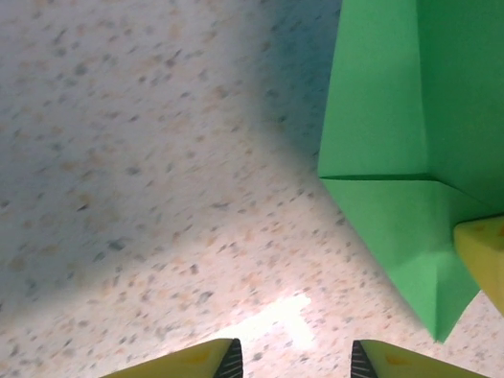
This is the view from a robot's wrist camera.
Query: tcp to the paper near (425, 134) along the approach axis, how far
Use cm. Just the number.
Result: 7.7
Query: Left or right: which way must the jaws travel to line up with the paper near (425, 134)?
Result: right
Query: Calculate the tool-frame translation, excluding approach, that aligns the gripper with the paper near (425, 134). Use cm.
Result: right: 5.0, up: 3.7
